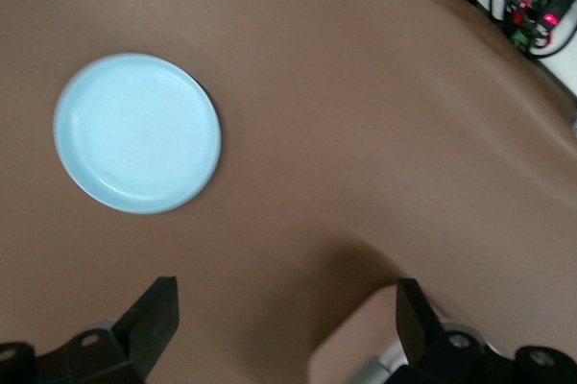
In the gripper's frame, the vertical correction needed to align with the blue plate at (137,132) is 0.067 m up.
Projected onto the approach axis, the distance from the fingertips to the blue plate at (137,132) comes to 0.288 m.
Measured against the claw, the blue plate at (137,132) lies left.
